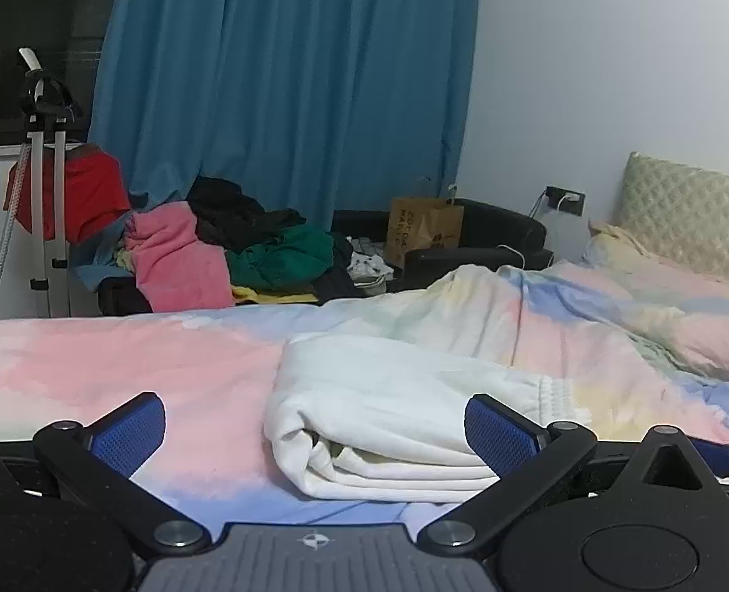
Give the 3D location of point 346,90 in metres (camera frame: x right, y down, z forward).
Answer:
(-0.056, -0.793, 1.677)

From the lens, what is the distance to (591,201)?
63.18 inches

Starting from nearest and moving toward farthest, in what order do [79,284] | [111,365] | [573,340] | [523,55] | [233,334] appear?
[111,365] < [233,334] < [573,340] < [79,284] < [523,55]

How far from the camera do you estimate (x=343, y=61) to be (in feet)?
5.41

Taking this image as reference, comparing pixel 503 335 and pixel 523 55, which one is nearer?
pixel 503 335

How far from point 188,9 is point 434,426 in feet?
5.30

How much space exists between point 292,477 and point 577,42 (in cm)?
186.8

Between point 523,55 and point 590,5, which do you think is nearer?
point 590,5

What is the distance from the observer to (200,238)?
4.771 ft

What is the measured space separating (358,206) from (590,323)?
116.1cm

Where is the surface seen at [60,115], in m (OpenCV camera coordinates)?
(-0.881, -0.536, 1.084)

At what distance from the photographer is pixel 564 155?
1672mm

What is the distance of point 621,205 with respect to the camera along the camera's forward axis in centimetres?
150.7

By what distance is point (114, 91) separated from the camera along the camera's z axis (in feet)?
4.43

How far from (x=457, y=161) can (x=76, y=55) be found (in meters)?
1.71

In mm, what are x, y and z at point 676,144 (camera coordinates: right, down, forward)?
(1111, -512, 1301)

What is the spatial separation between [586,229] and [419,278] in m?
0.74

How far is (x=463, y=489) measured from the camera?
0.48m

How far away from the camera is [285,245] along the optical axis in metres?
1.44

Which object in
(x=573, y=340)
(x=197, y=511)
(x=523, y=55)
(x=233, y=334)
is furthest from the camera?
(x=523, y=55)

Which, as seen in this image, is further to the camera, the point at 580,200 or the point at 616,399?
the point at 580,200

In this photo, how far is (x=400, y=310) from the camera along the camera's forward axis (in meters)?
0.94

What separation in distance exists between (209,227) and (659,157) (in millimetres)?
1585
